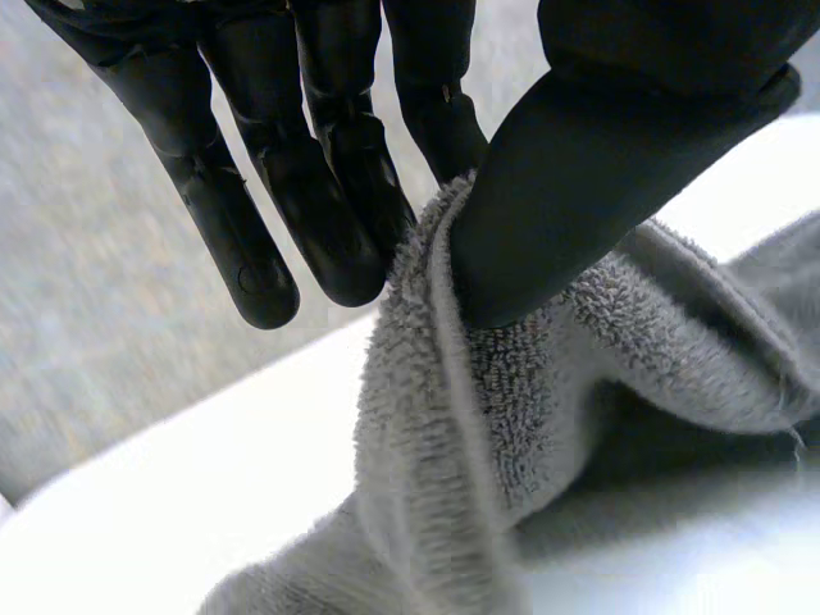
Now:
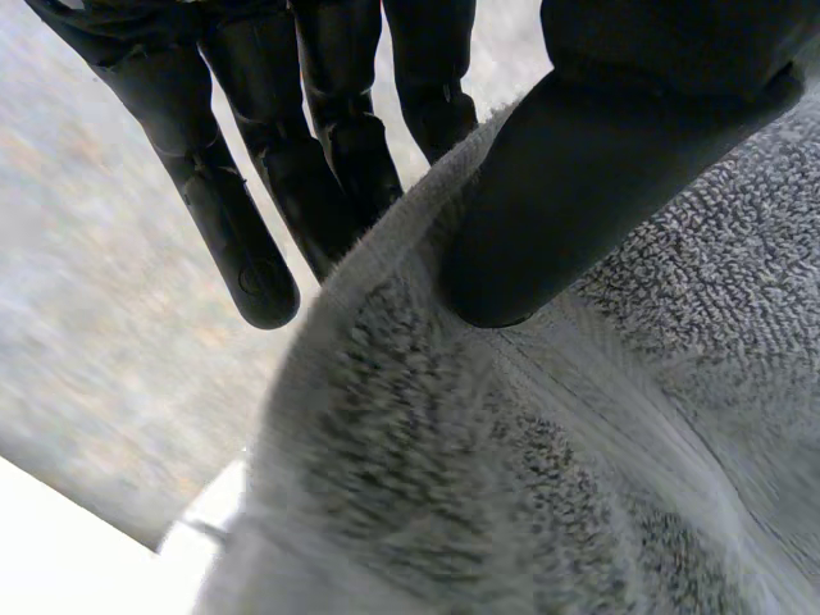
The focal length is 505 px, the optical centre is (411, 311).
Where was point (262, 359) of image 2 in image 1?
[200, 340]
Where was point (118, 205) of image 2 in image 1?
[96, 138]
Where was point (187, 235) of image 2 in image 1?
[160, 190]
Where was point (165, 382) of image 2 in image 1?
[87, 333]
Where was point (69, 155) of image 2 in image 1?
[61, 71]
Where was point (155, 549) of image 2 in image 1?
[15, 504]
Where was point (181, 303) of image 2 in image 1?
[131, 257]
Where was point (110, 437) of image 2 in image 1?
[8, 372]
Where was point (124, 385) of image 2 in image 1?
[42, 322]
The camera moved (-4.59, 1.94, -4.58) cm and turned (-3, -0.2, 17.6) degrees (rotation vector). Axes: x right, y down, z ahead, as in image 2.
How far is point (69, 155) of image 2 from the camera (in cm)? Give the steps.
In image 1: (61, 71)
Lens distortion: small
Without the rotation = (61, 71) rotated by (3, 0.2, -17.6) degrees = (-5, 159)
Shift in x = -5 - 69 = -74 px
Pixels from centre = -5 - 411 = -416 px
Depth = (focal length × move right - pixels from centre × move ahead) / shift = (505 × (-4.59) - (-416) × (-4.58)) / (-74) = (-2317.95 - 1905.28) / (-74) = -4223.23 / (-74) = 57.1 cm
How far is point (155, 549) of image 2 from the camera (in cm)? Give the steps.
In image 1: (15, 504)
Lens distortion: small
Without the rotation = (15, 504) rotated by (3, 0.2, -17.6) degrees = (98, 581)
Shift in x = 98 - 155 = -57 px
Pixels from centre = 98 - 411 = -313 px
Depth = (focal length × move right - pixels from centre × move ahead) / shift = (505 × (-4.59) - (-313) × (-4.58)) / (-57) = (-2317.95 - 1433.54) / (-57) = -3751.49 / (-57) = 65.8 cm
